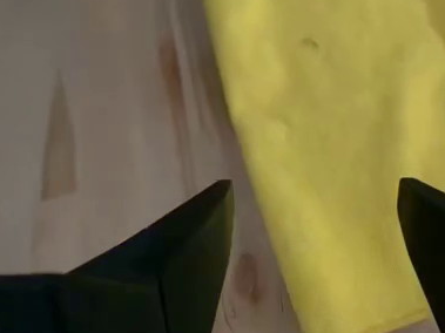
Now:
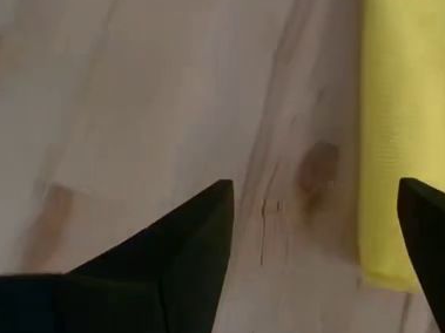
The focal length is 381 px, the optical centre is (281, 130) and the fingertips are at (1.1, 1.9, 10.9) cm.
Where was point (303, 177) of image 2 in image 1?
[238, 282]
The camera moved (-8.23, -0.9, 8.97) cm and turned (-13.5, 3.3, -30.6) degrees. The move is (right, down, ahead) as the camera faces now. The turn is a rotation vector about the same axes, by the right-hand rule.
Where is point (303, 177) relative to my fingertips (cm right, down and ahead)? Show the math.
In image 1: (238, 282)
Lens distortion: small
Corrected for the turn = (238, 282) rotated by (13.5, -3.3, 30.6) degrees = (173, 144)
Disparity in x = 173 - 303 = -130 px
Pixels from centre = 173 - 281 = -108 px
Depth = (focal length * move right - pixels from centre * move ahead) / disparity = (381 * (-8.23) - (-108) * 8.97) / (-130) = (-3135.63 - (-968.76)) / (-130) = -2166.87 / (-130) = 16.7 cm
Right of the camera = (x - centre x) * depth / focal length = (303 - 281) * 16.7 / 381 = 1.0 cm
Down from the camera = (y - centre y) * depth / focal length = (177 - 130) * 16.7 / 381 = 2.1 cm
From the fingertips = (right, down, depth) - fingertips = (1.0, 2.1, 16.7) - (1.1, 1.9, 10.9) = (-0.1, 0.2, 5.8) cm
Between the fingers? no
